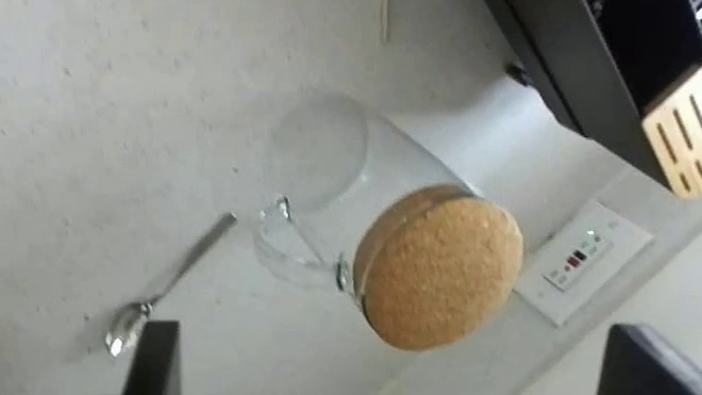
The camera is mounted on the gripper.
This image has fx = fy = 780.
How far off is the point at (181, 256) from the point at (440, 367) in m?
Roughly 0.325 m
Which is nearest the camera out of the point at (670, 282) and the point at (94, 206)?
The point at (94, 206)
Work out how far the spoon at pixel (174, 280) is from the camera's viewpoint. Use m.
Roughly 0.673 m
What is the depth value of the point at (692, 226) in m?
Roughly 0.798 m
